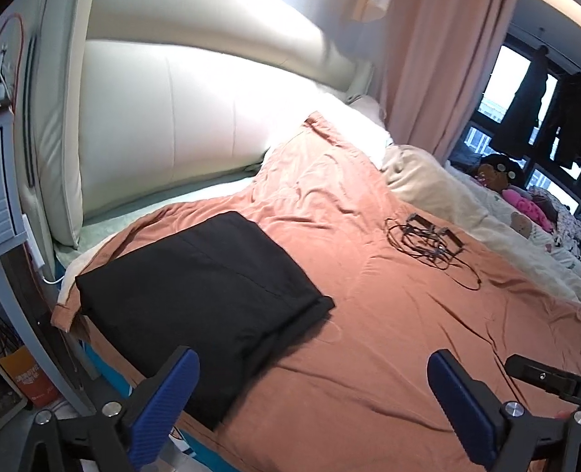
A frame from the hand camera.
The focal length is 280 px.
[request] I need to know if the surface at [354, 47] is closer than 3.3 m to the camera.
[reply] yes
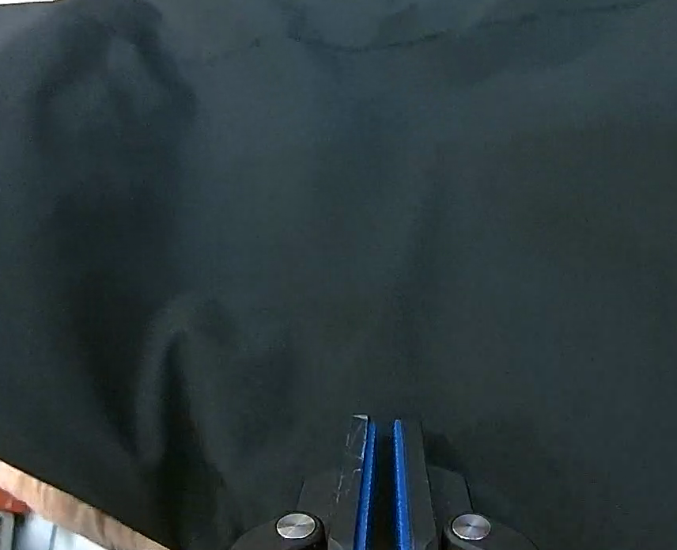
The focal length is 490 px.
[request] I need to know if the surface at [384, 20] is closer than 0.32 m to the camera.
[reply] yes
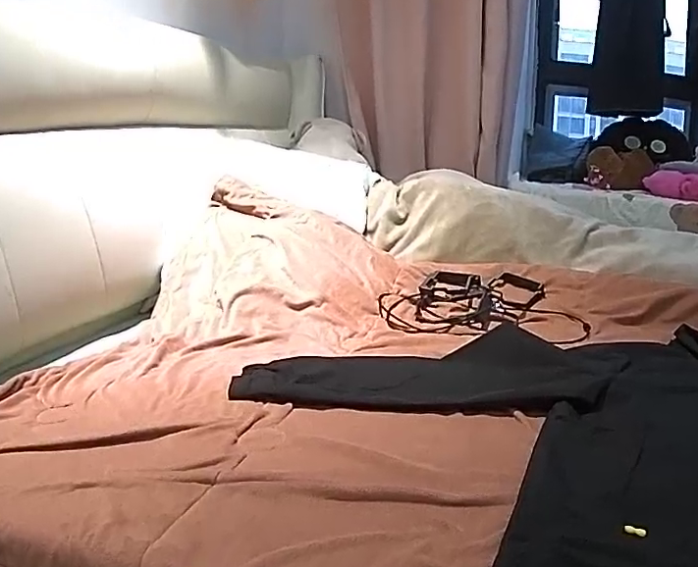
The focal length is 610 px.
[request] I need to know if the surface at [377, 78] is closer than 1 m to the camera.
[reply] no
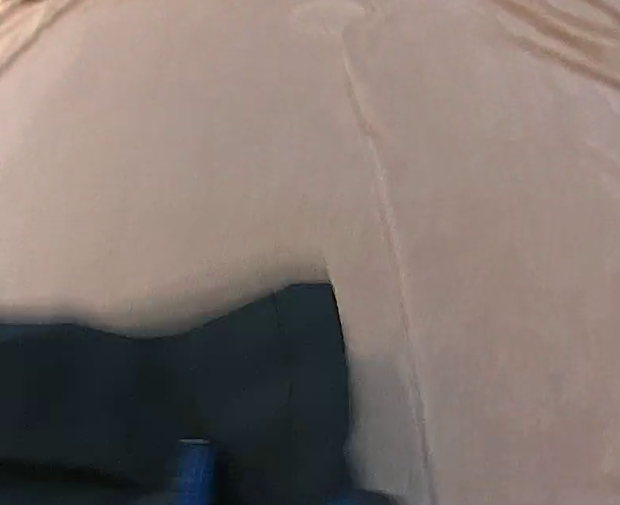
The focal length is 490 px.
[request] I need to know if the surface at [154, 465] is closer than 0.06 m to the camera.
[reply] no
